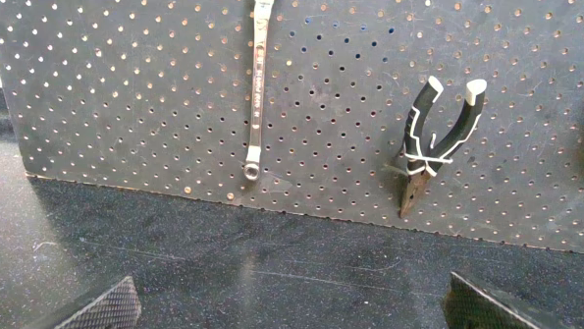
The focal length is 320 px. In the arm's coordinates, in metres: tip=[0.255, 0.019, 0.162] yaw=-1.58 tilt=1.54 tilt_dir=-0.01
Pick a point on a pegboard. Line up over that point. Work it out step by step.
Pegboard: pixel (123, 117)
Spot straight below the gripper: below the image
Gap right in the image ~ -0.188 m
Gap up in the image ~ 0.259 m
Image right, in the arm's axes = (cos(yaw), sin(yaw)) = (cos(-1.58), sin(-1.58)) = (-0.009, -1.000)
Image up, in the arm's axes = (-sin(yaw), cos(yaw)) = (1.000, -0.009)
Move = gap right * image right + gap up * image up = -0.188 * (-0.009, -1.000) + 0.259 * (1.000, -0.009) = (0.261, 0.186) m
New position = tip + move = (0.255, 0.019) + (0.261, 0.186) = (0.516, 0.205) m
Distance to move = sqrt(0.261**2 + 0.186**2) = 0.320 m
Already lined up (within 0.02 m)? 0.320 >= 0.02, so no
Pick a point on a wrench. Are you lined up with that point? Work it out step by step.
Wrench: pixel (257, 87)
Spot straight below the gripper: below the image
Gap right in the image ~ -0.040 m
Gap up in the image ~ 0.248 m
Image right, in the arm's axes = (cos(yaw), sin(yaw)) = (cos(-1.58), sin(-1.58)) = (-0.009, -1.000)
Image up, in the arm's axes = (-sin(yaw), cos(yaw)) = (1.000, -0.009)
Move = gap right * image right + gap up * image up = -0.040 * (-0.009, -1.000) + 0.248 * (1.000, -0.009) = (0.248, 0.038) m
New position = tip + move = (0.255, 0.019) + (0.248, 0.038) = (0.503, 0.057) m
Distance to move = sqrt(0.248**2 + 0.038**2) = 0.251 m
Lined up (within 0.02 m)? 0.251 >= 0.02, so no
